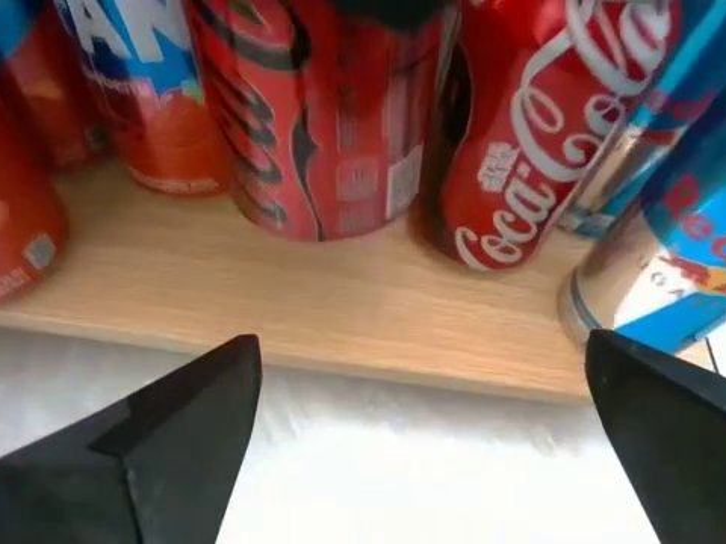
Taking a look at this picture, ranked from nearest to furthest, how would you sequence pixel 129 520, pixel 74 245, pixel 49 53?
pixel 129 520 → pixel 49 53 → pixel 74 245

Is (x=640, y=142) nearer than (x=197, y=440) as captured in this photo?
No

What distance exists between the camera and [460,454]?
0.720ft

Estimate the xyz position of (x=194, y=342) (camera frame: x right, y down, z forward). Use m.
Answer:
(-0.065, 0.027, 0.193)

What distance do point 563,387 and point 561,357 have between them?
0.043 ft

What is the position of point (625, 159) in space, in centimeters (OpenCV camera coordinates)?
(10.7, -4.6, 19.6)

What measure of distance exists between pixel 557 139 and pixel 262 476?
0.172 meters

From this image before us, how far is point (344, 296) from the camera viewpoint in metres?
0.210

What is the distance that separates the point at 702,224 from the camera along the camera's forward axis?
14.6cm

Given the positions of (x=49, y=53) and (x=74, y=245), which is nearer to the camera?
(x=49, y=53)

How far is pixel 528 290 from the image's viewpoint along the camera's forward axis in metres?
0.222

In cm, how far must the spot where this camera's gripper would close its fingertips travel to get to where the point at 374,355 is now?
9.1

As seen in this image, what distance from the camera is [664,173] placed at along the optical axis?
0.512ft

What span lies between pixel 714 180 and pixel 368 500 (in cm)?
17.2

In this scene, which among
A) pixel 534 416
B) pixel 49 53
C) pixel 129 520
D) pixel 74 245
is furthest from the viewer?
pixel 534 416

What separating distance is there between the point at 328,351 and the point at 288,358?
0.054 ft

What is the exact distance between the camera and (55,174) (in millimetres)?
224

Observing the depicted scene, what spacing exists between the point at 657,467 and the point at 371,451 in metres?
0.150

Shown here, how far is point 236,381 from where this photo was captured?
8.7 centimetres

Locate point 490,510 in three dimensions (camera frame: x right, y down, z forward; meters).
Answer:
(0.055, 0.102, 0.207)

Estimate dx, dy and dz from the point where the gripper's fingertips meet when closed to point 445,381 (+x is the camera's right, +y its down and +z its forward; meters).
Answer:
(0.020, 0.026, 0.093)

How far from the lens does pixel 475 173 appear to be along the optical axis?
6.68 inches

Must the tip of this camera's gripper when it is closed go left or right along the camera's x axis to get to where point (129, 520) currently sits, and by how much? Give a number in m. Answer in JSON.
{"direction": "left", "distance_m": 0.042}

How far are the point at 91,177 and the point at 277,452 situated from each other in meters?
0.149

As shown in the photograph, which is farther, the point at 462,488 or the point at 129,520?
the point at 462,488

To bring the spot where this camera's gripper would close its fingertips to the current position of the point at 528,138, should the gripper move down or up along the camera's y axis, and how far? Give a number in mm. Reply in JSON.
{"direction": "up", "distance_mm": 60}

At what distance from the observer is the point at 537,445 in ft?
0.737
